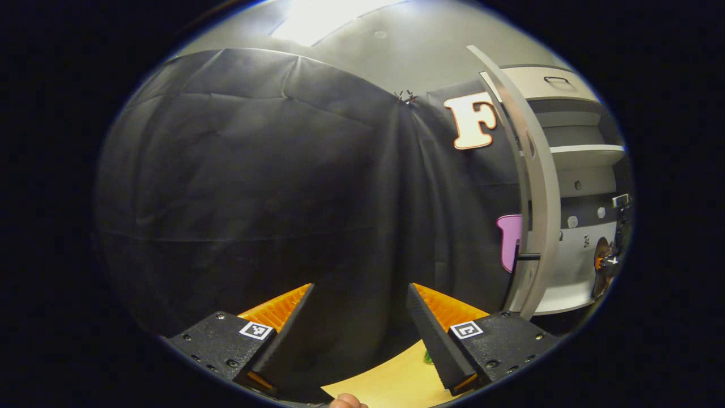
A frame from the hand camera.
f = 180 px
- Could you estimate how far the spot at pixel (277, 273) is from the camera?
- 29.9 cm from the camera.
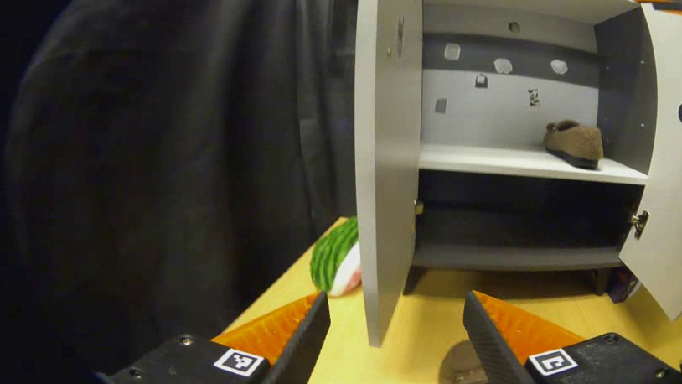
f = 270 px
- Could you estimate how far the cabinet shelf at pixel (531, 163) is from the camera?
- 35.0 cm from the camera.
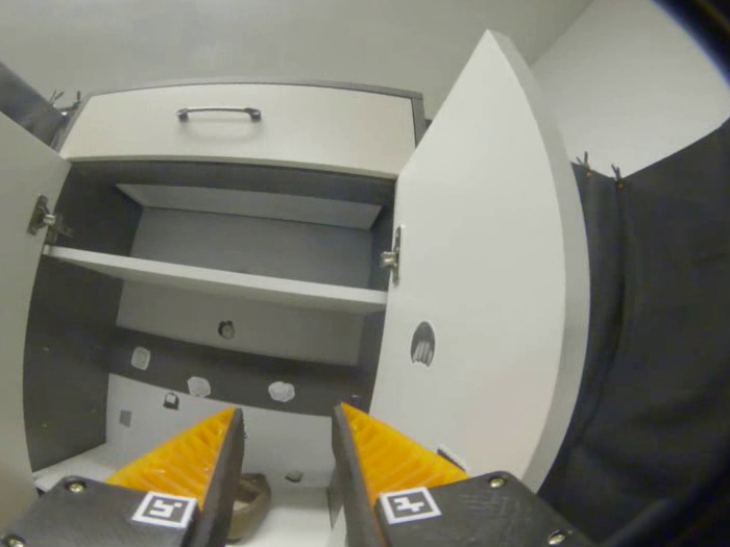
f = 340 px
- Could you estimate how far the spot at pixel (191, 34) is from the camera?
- 99.8 cm from the camera.
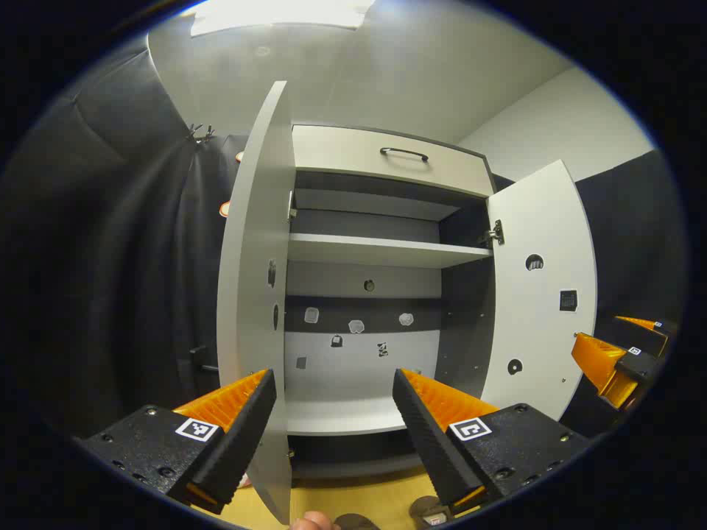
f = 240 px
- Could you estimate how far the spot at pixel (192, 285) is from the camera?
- 58.3 cm from the camera.
